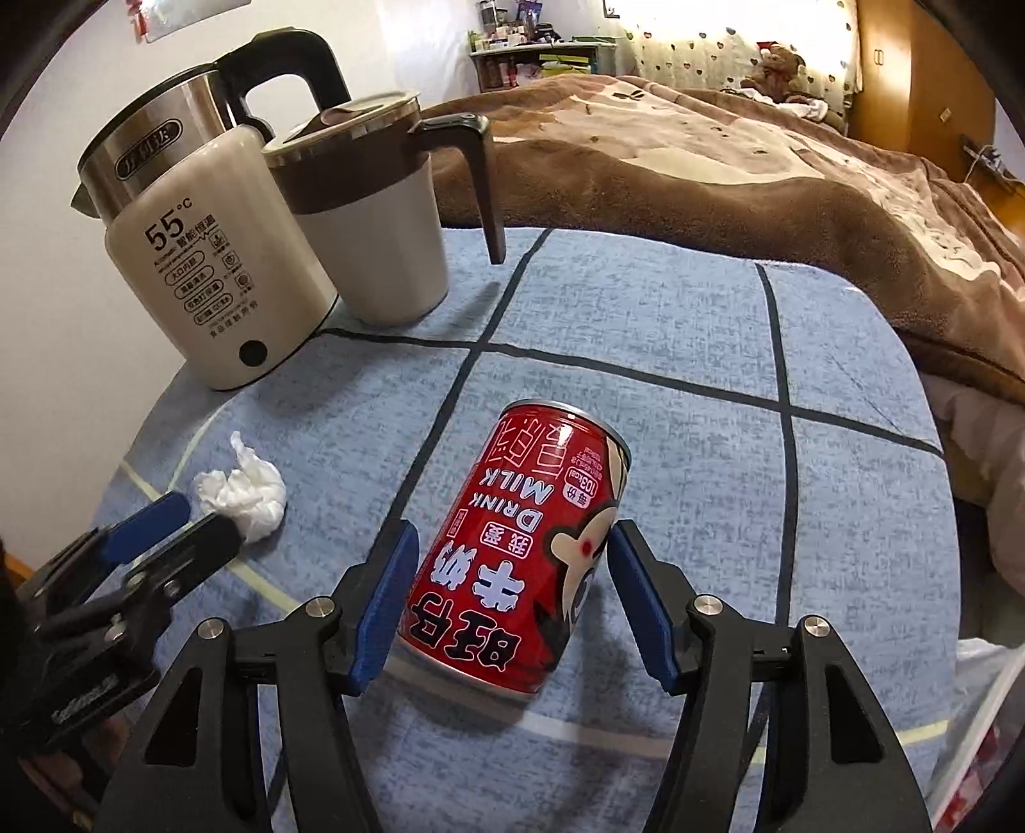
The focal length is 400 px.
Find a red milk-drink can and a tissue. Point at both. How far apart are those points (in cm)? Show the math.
Red milk-drink can: pixel (507, 571), depth ≈ 9.8 cm
Tissue: pixel (250, 496), depth ≈ 14.6 cm
Difference in the image plane ≈ 11.4 cm
Depth difference = 14.6 - 9.8 = 4.8 cm
Straight-line distance = sqrt(difference in the image plane^2 + depth difference^2) = sqrt(11.4^2 + 4.8^2) = 12.4 cm
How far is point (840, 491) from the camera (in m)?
0.130
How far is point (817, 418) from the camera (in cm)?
15.3
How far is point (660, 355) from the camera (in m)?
0.188
